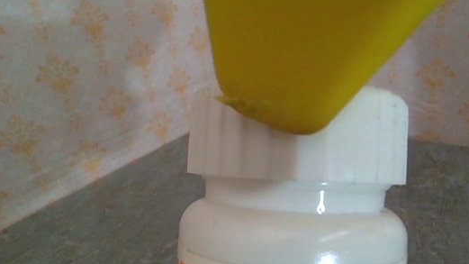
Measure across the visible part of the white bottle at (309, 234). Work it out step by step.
Real span ~ 4.1 cm
Opposite edges: (180, 233), (406, 235)
Span in the image = sqrt((406 - 180)**2 + (235 - 233)**2) = 226 px
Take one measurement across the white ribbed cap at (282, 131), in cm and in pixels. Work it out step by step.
Real span ~ 3.9 cm
Opposite edges: (191, 127), (406, 137)
Span in the image = sqrt((406 - 191)**2 + (137 - 127)**2) = 215 px
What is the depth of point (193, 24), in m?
0.68
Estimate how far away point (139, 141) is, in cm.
60.8
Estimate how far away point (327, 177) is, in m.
0.06
